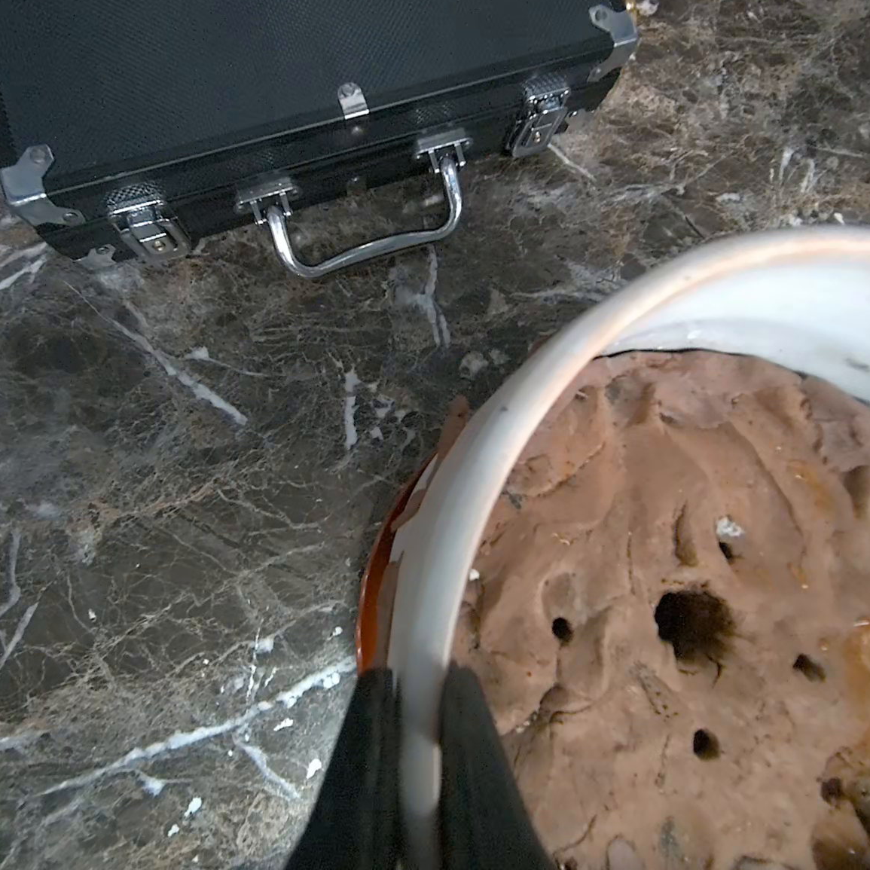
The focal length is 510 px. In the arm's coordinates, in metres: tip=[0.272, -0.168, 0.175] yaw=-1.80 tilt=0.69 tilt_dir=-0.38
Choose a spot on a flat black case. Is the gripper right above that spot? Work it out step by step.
Flat black case: at (256, 69)
Spot straight below the gripper: (419, 691)
Gap right in the picture ≈ -0.060 m
Gap up in the picture ≈ 0.213 m
Picture right, in the arm's axes = (cos(yaw), sin(yaw)) = (cos(-1.80), sin(-1.80)) = (-0.227, -0.974)
Picture up, in the arm's axes = (-sin(yaw), cos(yaw)) = (0.974, -0.227)
Move = gap right × picture right + gap up × picture up = -0.060 × (-0.227, -0.974) + 0.213 × (0.974, -0.227) = (0.221, 0.010) m
Target = tip + move = (0.272, -0.168) + (0.221, 0.010) = (0.493, -0.158) m
Distance to move = √(0.221² + 0.010²) = 0.221 m
Lined up (within 0.02 m)? 0.221 ≥ 0.02, so no
